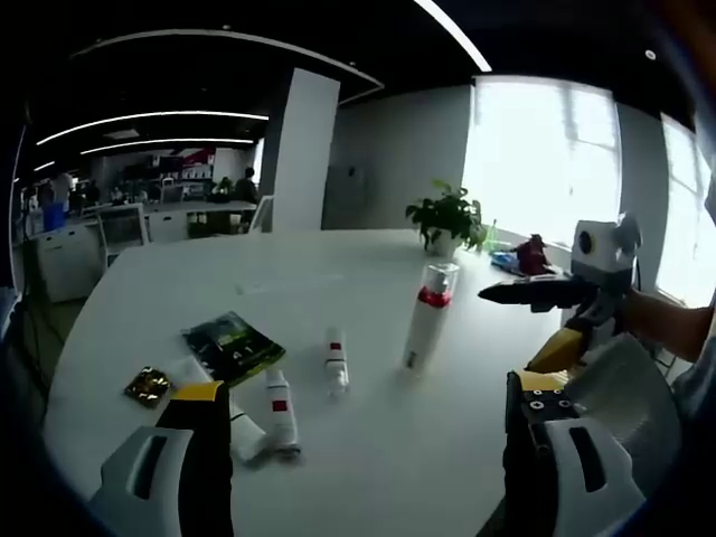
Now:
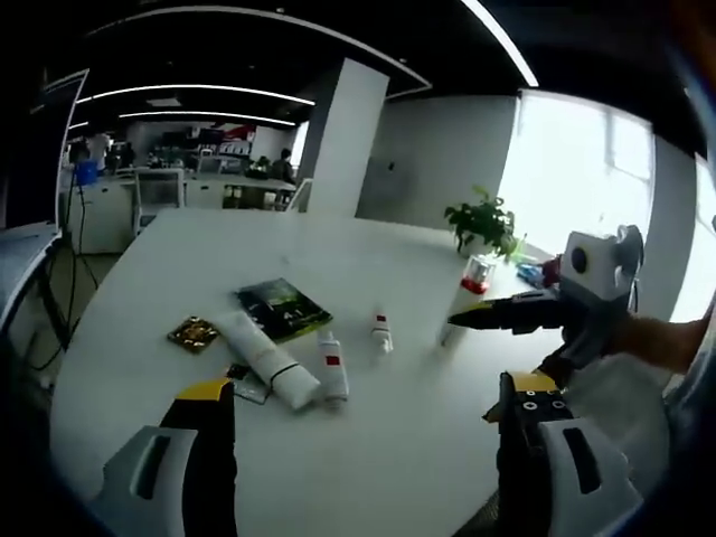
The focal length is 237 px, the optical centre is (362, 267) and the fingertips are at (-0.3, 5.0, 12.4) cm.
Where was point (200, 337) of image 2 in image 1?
[154, 389]
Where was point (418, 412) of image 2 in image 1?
[383, 450]
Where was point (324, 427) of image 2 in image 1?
[280, 478]
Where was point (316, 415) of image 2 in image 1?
[269, 466]
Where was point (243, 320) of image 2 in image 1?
[192, 367]
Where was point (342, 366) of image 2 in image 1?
[291, 411]
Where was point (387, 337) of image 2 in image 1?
[343, 368]
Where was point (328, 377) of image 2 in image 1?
[275, 426]
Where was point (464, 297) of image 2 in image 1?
[421, 314]
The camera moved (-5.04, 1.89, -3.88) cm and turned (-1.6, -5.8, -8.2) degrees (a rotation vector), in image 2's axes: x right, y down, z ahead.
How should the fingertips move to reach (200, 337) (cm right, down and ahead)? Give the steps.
Match in image 1: (154, 389)
Lens distortion: too large to triangulate
Estimated depth ≈ 25.3 cm
Right of the camera ≈ -21.7 cm
Down from the camera ≈ 9.3 cm
Offset = (right, down, depth) - fingertips = (-21.7, 9.3, 25.3) - (-0.3, 5.0, 12.4) = (-21.4, 4.3, 12.9) cm
If I closed now, would that point be between the fingertips? no
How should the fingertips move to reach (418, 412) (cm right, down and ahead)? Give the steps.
Match in image 1: (383, 450)
Lens distortion: too large to triangulate
Estimated depth ≈ 23.8 cm
Right of the camera ≈ 6.7 cm
Down from the camera ≈ 17.2 cm
Offset = (right, down, depth) - fingertips = (6.7, 17.2, 23.8) - (-0.3, 5.0, 12.4) = (7.0, 12.2, 11.4) cm
If I closed now, would that point be between the fingertips? no
